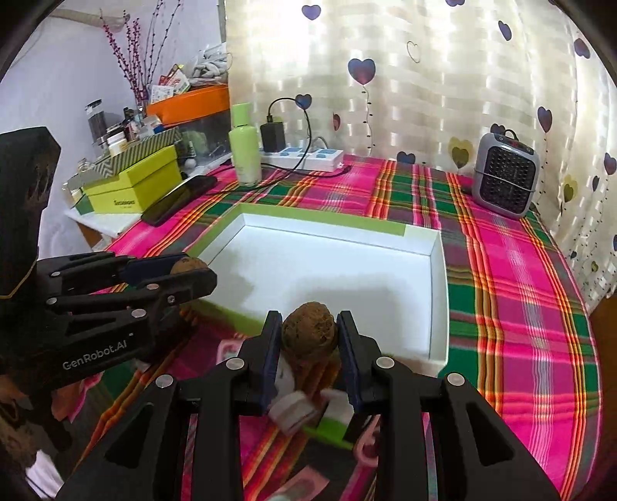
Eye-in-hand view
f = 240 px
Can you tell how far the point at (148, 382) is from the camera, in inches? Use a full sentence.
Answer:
From the lens, the point at (148, 382) is about 5.9 in away.
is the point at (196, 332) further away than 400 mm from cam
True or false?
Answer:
false
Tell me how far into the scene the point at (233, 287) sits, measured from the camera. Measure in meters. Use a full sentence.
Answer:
The z-distance from the camera to the point at (233, 287) is 0.231 m.
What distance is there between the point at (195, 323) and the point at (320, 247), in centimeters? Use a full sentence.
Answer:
The segment joining the point at (195, 323) and the point at (320, 247) has a length of 15.5 cm.
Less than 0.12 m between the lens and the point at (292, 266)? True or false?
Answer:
false
